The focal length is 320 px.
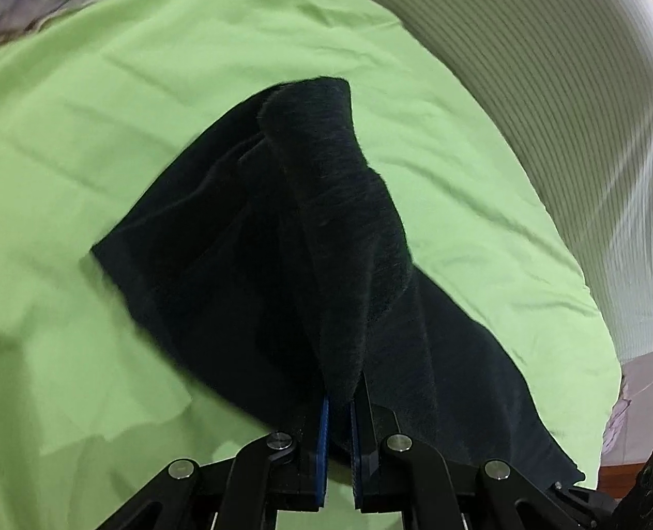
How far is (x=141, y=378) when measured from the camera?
121 millimetres

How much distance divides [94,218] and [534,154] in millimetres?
488

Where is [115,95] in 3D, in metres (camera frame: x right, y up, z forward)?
(-0.135, 0.112, 0.150)

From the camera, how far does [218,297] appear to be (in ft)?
0.470

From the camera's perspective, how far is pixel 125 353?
12.4 cm

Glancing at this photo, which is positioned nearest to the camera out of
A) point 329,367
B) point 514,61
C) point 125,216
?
point 329,367

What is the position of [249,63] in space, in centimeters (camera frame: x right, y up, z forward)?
(-6.1, 16.0, 21.1)

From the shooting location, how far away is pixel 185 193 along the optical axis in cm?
14.6

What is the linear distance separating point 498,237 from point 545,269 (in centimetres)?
11.1

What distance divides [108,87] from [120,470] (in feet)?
0.723

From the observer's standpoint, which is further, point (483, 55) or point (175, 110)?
point (483, 55)

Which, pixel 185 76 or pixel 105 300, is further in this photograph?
pixel 185 76

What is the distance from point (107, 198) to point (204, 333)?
9.2 cm

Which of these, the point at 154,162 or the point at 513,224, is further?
the point at 513,224

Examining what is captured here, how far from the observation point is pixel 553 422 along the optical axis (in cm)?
31.7

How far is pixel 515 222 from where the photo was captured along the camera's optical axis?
1.144 feet

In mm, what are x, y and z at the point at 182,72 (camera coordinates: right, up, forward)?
(-102, 138, 179)

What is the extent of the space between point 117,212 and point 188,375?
0.093 metres

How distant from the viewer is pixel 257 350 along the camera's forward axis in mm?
145

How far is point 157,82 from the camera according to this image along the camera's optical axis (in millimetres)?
167

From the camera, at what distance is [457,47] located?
32.6cm

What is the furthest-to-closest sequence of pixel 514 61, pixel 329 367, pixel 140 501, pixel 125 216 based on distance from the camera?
pixel 514 61, pixel 125 216, pixel 329 367, pixel 140 501

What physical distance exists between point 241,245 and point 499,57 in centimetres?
40.0
